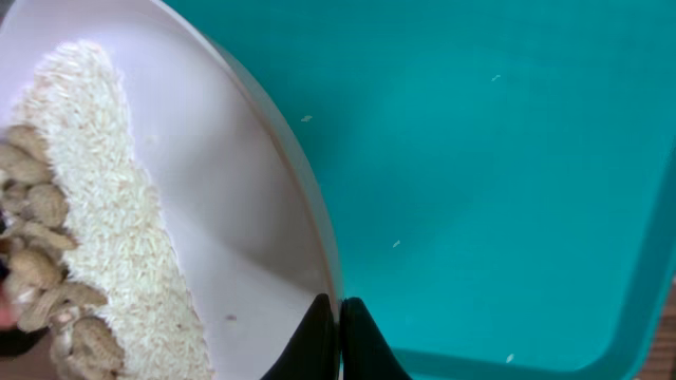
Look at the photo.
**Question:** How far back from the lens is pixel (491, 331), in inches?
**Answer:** Approximately 10.2 in

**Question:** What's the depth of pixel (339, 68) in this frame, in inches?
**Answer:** Approximately 9.0 in

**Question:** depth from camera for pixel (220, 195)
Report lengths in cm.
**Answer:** Approximately 12.4 cm

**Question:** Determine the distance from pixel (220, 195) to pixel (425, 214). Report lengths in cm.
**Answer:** Approximately 16.0 cm

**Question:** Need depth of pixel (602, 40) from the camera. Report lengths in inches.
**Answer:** Approximately 8.9 in

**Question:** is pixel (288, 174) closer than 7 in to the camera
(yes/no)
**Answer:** Yes

